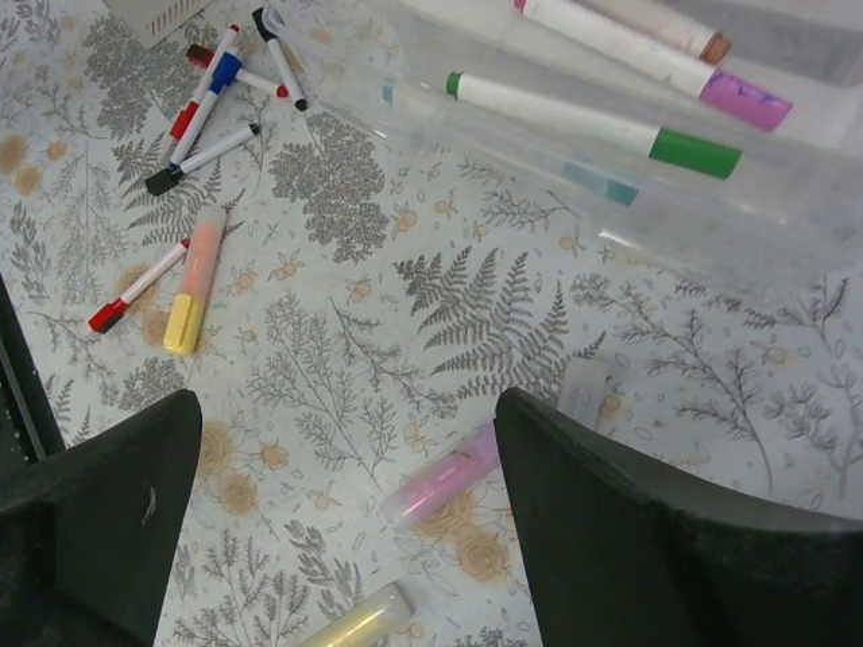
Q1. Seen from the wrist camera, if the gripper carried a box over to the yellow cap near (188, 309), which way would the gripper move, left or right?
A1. left

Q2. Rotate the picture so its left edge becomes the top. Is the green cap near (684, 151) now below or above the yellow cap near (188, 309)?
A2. below

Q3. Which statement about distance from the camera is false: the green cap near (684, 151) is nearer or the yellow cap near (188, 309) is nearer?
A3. the yellow cap is nearer

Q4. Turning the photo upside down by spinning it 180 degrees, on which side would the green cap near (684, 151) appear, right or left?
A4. left

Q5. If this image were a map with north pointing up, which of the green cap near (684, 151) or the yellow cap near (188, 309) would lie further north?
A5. the green cap

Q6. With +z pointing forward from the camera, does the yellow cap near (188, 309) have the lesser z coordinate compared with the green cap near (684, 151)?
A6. no

